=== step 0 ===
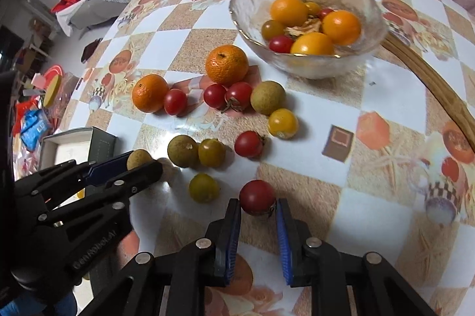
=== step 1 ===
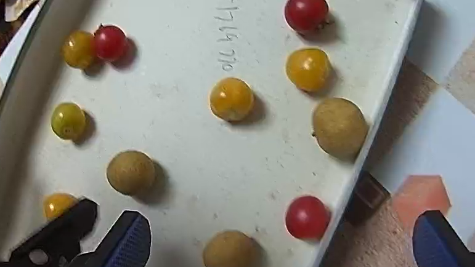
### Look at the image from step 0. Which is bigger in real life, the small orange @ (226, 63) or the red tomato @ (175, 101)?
the small orange

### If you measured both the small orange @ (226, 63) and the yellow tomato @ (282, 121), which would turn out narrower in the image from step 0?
the yellow tomato

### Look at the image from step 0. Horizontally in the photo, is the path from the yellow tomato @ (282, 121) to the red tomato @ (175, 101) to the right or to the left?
left

